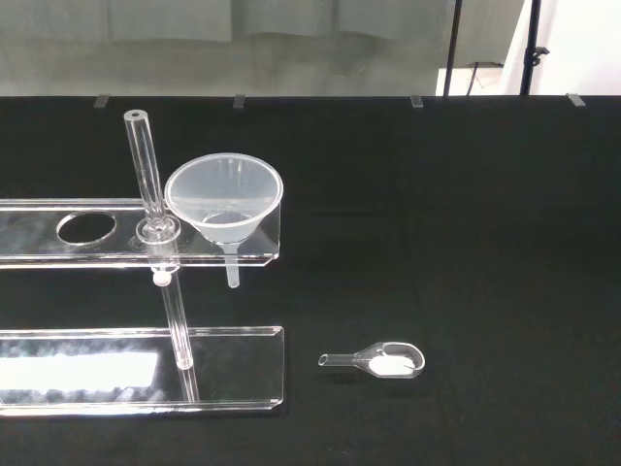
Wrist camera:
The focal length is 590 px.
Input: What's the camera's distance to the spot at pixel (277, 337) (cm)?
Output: 63.4
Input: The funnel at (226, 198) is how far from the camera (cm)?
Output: 50.1
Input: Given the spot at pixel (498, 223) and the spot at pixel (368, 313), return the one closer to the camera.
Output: spot at pixel (368, 313)
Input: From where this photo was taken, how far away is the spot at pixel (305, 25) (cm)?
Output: 133.8
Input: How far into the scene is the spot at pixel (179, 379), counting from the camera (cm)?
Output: 59.1
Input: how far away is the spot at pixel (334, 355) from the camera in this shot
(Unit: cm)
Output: 60.7
